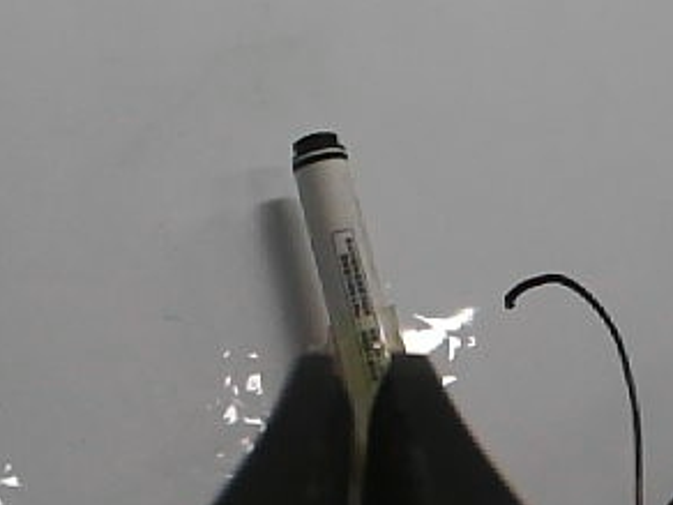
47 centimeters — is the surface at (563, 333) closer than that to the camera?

Yep

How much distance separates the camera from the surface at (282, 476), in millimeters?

~90 millimeters

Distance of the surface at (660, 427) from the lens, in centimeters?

~37.1 centimeters

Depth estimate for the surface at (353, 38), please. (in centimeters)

~35.0 centimeters

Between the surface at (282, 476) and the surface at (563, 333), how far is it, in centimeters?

~27.9 centimeters

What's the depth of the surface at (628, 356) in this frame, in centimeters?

~37.4 centimeters

